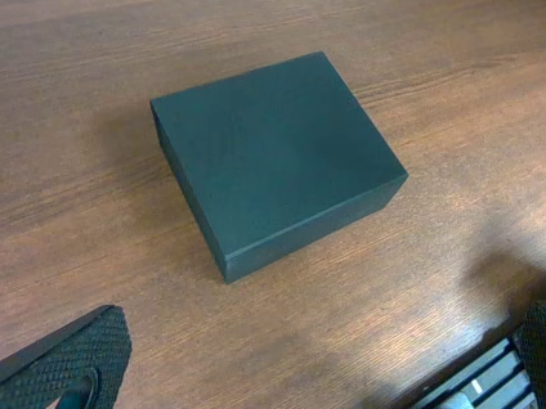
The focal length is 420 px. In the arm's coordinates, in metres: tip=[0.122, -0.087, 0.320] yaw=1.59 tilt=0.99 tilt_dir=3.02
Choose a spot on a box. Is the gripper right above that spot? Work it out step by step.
Box: pixel (285, 165)
Where the gripper would land: (247, 391)
Gap right in the picture: about 0.012 m
Gap up in the picture: about 0.192 m
Picture right, in the arm's axes = (cos(yaw), sin(yaw)) = (cos(1.59), sin(1.59)) = (-0.019, 1.000)
Picture up, in the arm's axes = (-sin(yaw), cos(yaw)) = (-1.000, -0.019)
Move = gap right * picture right + gap up * picture up = 0.012 * (-0.019, 1.000) + 0.192 * (-1.000, -0.019) = (-0.192, 0.008) m
New position = tip + move = (0.122, -0.087) + (-0.192, 0.008) = (-0.070, -0.079) m
Distance to move = sqrt((-0.192)^2 + 0.008^2) = 0.192 m
Lined up (within 0.02 m)? 0.192 >= 0.02, so no
